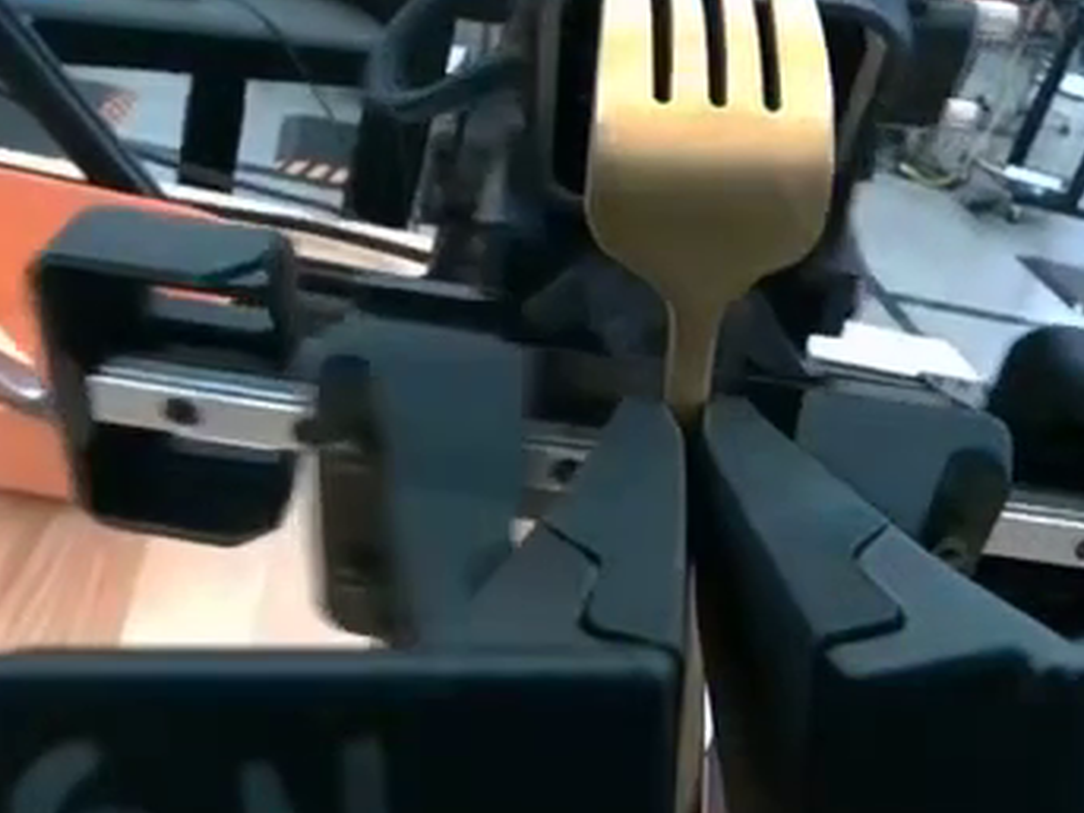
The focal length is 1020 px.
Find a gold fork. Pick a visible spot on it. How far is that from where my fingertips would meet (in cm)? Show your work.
Where the fingertips would meet: at (684, 440), depth: about 10.9 cm
Gold fork: at (709, 169), depth: about 9.8 cm
Forward = object depth - fingertip depth = 9.8 - 10.9 = -1.1 cm
Right of the fingertips: about 0.1 cm
Down from the fingertips: about -2.8 cm
Distance = sqrt(forward^2 + right^2 + down^2) = sqrt((-1.1)^2 + 0.1^2 + (-2.8)^2) = 3.0 cm
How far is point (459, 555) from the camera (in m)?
0.123
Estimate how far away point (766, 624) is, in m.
0.071
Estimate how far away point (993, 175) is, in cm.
447.2
